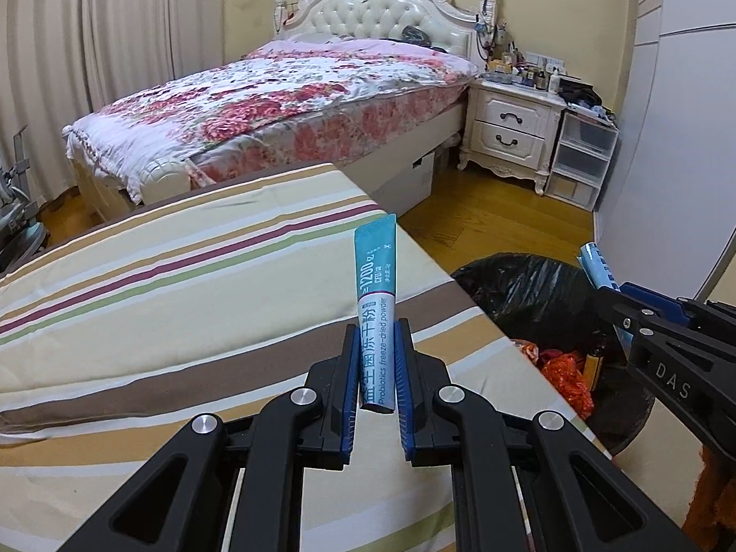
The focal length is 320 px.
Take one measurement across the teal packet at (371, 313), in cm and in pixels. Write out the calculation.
Physical size ≈ 1.4 cm
Endpoints: (358, 313), (394, 313)
Apparent size = 394 - 358 = 36 px
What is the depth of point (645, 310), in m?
0.116
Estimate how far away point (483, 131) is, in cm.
163.3
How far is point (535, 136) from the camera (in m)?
1.491
